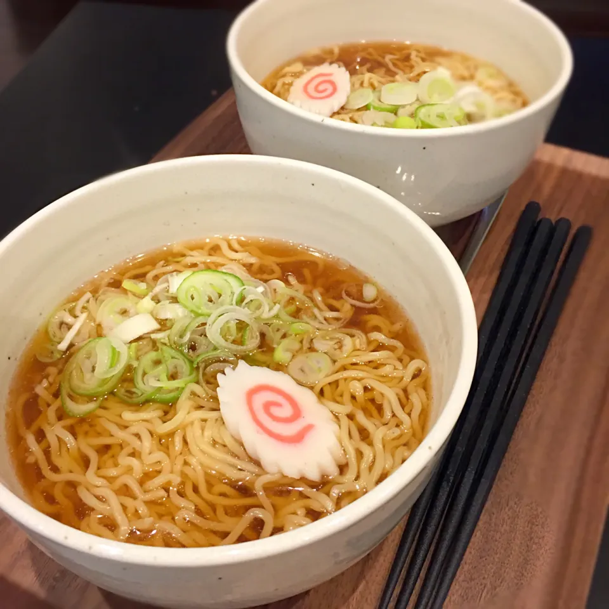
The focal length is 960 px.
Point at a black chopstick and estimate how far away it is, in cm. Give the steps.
Pixel: (507, 273)
Endpoints: (478, 360), (533, 201)
Size in pixels = √((533 − 478)² + (360 − 201)²) = 168 px
Physical size ≈ 6.4 cm
Depth = focal length × physical size ÷ size in pixels = 960 × 6.4 ÷ 168 = 36.6 cm
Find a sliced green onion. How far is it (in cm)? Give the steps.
Pixel: (208, 290)
Endpoints: (177, 299), (242, 281)
Size in pixels = √((242 − 177)² + (299 − 281)²) = 67 px
Physical size ≈ 2.3 cm
Depth = focal length × physical size ÷ size in pixels = 960 × 2.3 ÷ 67 = 33.0 cm
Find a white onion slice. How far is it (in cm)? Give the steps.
Pixel: (135, 327)
Endpoints: (110, 337), (155, 320)
Size in pixels = √((155 − 110)² + (337 − 320)²) = 48 px
Physical size ≈ 1.6 cm
Depth = focal length × physical size ÷ size in pixels = 960 × 1.6 ÷ 48 = 32.0 cm
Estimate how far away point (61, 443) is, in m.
0.296
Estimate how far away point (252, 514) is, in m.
0.280
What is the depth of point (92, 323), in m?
0.322
